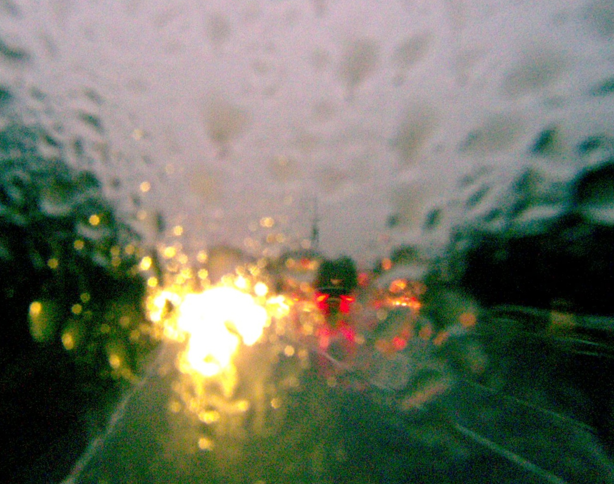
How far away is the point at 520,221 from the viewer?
29314mm

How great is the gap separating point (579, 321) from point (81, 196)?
43.7 meters

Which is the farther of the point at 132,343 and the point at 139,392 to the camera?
the point at 132,343

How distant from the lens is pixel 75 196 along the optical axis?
1701 inches

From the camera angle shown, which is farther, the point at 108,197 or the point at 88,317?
the point at 108,197

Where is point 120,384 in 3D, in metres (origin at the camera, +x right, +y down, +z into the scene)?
(-3.60, 2.71, 7.76)

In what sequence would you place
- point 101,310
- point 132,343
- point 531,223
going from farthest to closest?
point 531,223 → point 101,310 → point 132,343

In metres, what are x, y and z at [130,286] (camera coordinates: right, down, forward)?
(-14.79, 3.58, 34.52)

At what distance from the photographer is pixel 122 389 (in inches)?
290

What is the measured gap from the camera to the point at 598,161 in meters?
24.1

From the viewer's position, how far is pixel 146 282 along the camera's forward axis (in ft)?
162

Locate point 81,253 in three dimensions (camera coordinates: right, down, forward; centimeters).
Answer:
(-1870, 78, 3380)

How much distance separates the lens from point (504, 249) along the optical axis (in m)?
30.3

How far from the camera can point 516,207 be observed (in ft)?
101

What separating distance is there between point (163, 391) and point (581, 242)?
21700 mm

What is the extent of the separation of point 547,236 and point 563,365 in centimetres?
1470

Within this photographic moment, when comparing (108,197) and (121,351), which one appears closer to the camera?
(121,351)

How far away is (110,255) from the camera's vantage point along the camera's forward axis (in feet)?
102

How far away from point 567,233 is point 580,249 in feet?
5.02

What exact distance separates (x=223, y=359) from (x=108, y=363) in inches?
113

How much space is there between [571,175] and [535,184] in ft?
21.9

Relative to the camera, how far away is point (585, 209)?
934 inches

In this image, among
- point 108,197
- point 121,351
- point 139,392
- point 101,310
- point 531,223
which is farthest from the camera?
point 108,197
